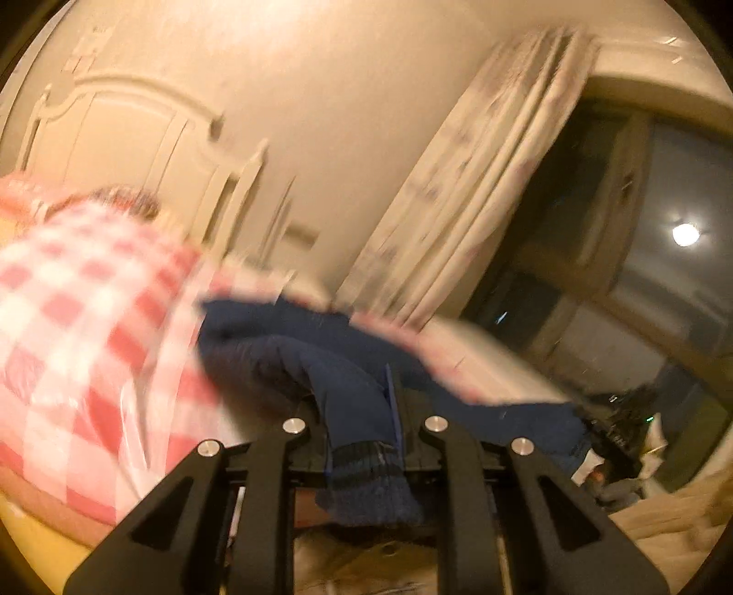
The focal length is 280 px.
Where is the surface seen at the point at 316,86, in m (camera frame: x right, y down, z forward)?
(-0.247, -1.092, 1.108)

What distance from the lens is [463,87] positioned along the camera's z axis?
1.33 metres

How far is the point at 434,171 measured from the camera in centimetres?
128.0

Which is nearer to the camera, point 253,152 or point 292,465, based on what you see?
point 292,465

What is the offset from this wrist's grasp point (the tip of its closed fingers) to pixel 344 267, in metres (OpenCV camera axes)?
(-0.119, -0.233, 1.504)

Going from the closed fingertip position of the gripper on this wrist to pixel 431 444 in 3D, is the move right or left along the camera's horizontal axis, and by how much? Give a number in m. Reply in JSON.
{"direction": "right", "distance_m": 0.019}

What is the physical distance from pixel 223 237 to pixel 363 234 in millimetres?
768

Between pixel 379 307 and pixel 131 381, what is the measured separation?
1.14 metres

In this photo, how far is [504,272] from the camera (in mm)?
1342

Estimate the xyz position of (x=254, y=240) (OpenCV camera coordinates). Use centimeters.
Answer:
(-56.7, -31.3, 134.9)

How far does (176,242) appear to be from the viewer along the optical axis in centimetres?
55.4

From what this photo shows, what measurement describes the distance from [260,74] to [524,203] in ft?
4.91

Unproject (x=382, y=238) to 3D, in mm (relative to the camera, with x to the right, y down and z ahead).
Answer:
(84, -305, 1329)

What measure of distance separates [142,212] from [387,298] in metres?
1.10

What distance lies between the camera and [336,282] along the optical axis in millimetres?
1652

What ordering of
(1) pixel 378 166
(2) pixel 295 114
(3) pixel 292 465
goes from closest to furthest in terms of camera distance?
(3) pixel 292 465 < (2) pixel 295 114 < (1) pixel 378 166

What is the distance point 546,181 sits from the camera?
1183mm

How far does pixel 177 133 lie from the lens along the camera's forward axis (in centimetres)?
91.4

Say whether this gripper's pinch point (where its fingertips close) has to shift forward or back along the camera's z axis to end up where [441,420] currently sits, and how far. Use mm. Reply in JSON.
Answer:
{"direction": "back", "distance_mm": 54}

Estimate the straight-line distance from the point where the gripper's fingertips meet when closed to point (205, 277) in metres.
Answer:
0.59

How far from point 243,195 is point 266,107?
1.522 feet

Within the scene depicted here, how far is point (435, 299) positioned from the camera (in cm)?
102.7

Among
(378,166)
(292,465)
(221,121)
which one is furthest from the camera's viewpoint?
(378,166)

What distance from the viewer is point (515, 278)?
1.32m

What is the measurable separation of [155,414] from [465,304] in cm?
141.6

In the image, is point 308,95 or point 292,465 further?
point 308,95

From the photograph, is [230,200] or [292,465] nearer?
[292,465]
